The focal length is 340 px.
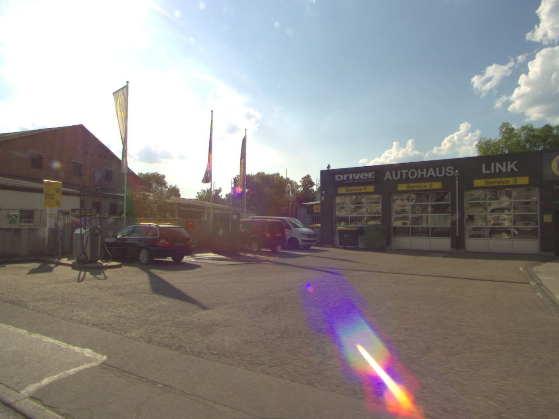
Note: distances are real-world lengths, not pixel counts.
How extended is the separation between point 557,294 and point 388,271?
4606 millimetres

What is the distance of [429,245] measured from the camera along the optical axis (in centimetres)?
2068

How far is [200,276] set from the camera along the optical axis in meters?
9.24

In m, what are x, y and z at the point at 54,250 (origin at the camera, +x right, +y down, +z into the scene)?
(-8.95, 1.57, 13.28)

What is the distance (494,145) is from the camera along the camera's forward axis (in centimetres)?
3344

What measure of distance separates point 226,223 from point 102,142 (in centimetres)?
2402

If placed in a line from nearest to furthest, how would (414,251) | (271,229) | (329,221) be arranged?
(271,229) < (414,251) < (329,221)

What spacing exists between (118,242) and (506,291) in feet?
40.8

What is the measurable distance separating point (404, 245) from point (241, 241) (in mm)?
10467

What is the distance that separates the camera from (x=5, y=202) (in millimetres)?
17477

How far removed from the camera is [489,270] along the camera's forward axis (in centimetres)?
1210

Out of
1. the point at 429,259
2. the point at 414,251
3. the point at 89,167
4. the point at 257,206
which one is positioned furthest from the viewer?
the point at 257,206

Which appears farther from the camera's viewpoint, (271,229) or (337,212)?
(337,212)

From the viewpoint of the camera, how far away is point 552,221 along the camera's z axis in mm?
17516

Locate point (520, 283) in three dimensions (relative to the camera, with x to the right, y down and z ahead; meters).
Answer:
(6.62, 1.97, 9.67)

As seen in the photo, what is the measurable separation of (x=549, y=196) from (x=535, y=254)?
2.89 metres

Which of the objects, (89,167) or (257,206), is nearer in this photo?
(89,167)

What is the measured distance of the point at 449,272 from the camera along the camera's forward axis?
11.7 meters

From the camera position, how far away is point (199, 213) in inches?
1561

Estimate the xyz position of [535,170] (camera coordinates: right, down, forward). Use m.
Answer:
(12.99, -1.89, 17.97)

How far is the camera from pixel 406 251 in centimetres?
2000

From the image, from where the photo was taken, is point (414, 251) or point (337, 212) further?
point (337, 212)

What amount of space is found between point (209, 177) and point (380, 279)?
47.9 feet
